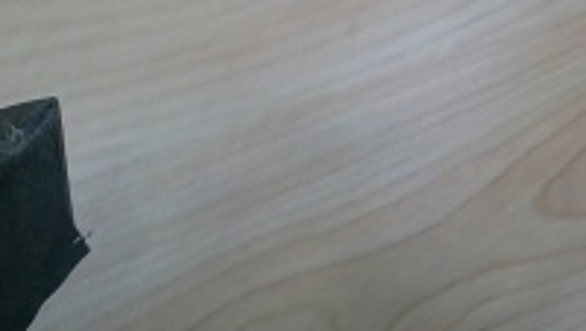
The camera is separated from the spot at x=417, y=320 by 0.127 m.
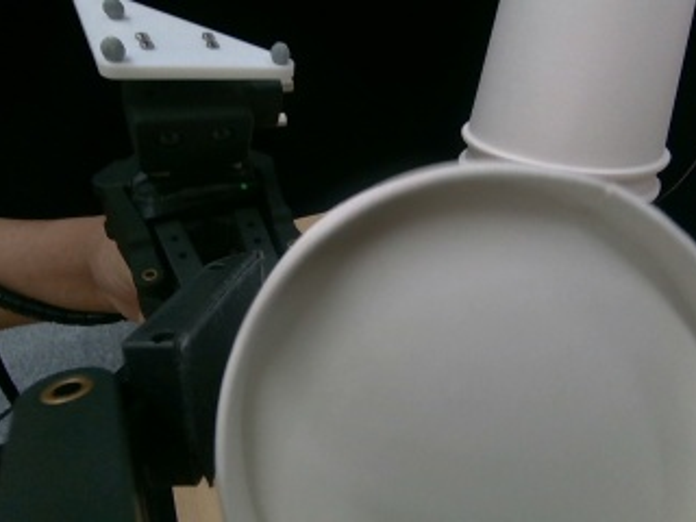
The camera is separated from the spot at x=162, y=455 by 0.070 m.
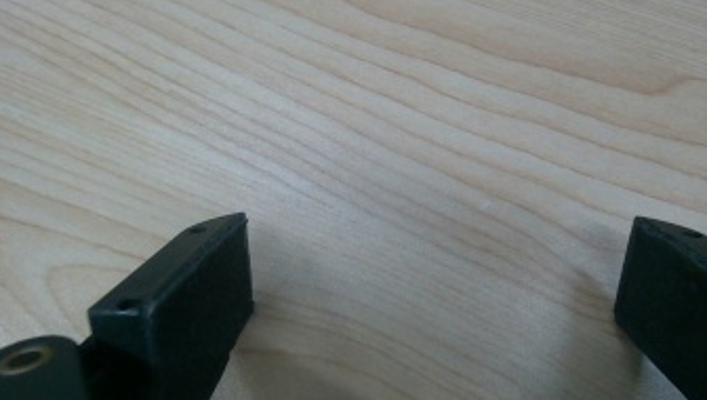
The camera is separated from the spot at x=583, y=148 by 0.118 m.
